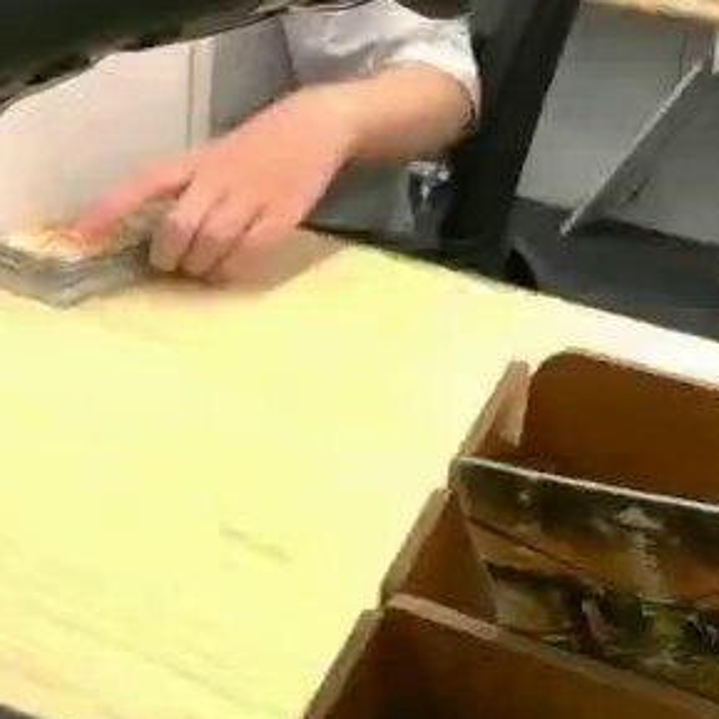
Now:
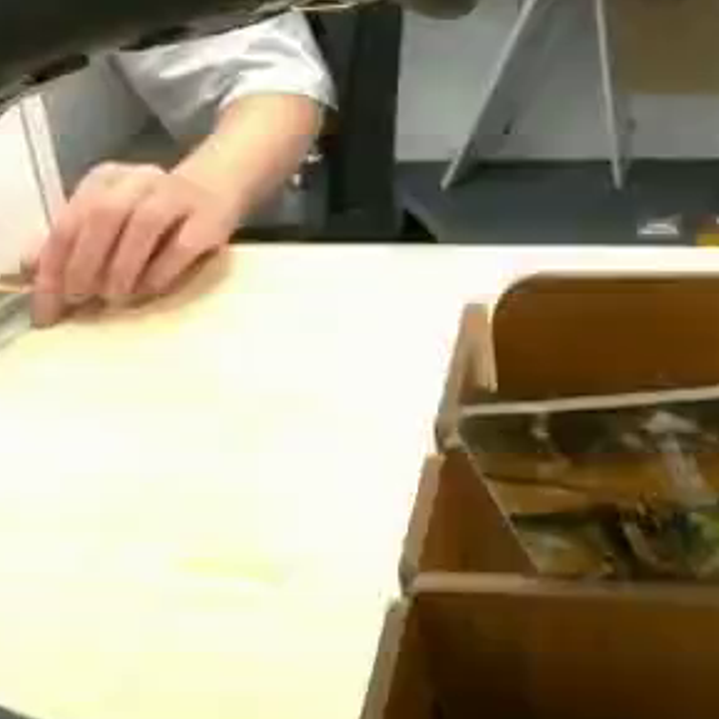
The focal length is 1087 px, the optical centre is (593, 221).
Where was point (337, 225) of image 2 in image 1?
[446, 247]
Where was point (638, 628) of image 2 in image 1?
[575, 700]
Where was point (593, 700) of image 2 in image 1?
out of view
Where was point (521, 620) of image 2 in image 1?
[473, 662]
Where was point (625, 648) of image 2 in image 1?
[560, 715]
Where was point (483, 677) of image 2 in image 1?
[428, 705]
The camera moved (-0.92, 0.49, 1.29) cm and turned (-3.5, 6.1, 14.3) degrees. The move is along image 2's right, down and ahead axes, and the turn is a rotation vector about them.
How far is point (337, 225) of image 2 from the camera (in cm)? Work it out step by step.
Match in image 1: (446, 247)
Lens distortion: small
With the camera's turn undone = (446, 247) rotated by (3.5, -6.1, -14.3) degrees = (330, 232)
Shift in x = 330 − 337 = -7 px, too small to triangulate
Depth by eye ≈ 79.0 cm
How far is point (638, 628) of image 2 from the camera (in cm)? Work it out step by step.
Match in image 1: (575, 700)
Lens distortion: small
With the camera's turn undone = (575, 700) rotated by (3.5, -6.1, -14.3) degrees = (570, 628)
Shift in x = 570 − 638 = -68 px
Pixels from centre = 570 − 593 = -23 px
Depth = (focal length × move right − pixels from centre × move ahead) / shift = (1087 × (-0.92) − (-23) × 1.29) / (-68) = (-1000.04 − (-29.67)) / (-68) = -970.37 / (-68) = 14.3 cm
